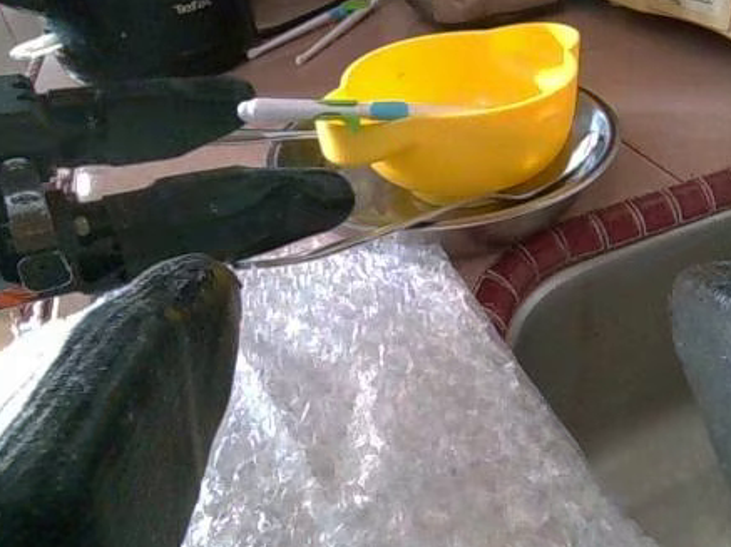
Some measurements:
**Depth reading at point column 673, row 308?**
9.6 centimeters

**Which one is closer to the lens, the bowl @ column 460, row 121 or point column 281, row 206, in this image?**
point column 281, row 206

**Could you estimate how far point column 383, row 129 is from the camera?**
26.2 centimeters

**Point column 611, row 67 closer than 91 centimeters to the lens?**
yes

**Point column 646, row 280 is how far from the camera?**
30.3 centimeters

